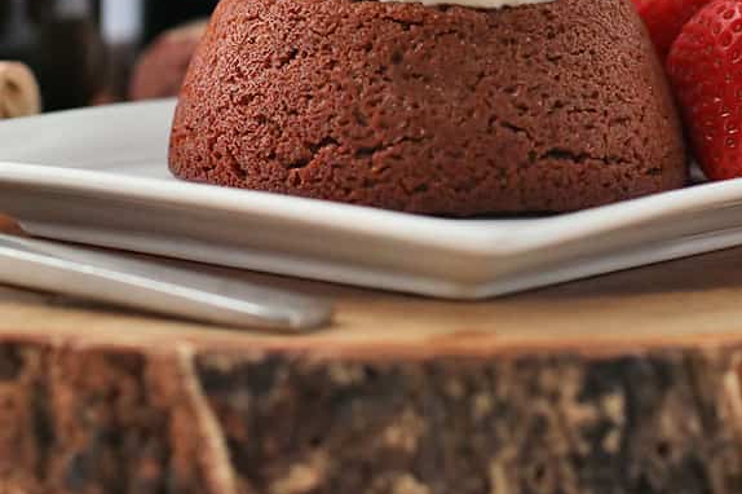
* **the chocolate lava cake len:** 0.077 metres
